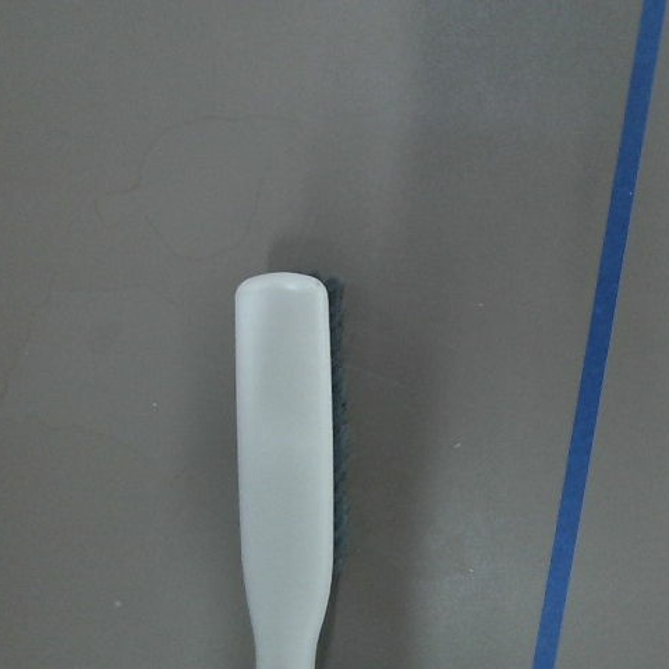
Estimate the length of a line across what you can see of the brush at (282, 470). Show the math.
Real span ~ 4.1 cm
Endpoints: (237, 471), (332, 469)
Span in the image = sqrt((332 - 237)**2 + (471 - 469)**2) = 95 px
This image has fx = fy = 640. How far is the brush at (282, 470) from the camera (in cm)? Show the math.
Depth = focal length * real span / span in the image = 640 * 4.1 / 95 = 27.6 cm
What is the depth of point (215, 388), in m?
0.314
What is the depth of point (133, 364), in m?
0.318
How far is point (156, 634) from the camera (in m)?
0.322
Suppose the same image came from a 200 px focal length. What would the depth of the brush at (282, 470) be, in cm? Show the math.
Depth = focal length * real span / span in the image = 200 * 4.1 / 95 = 8.6 cm
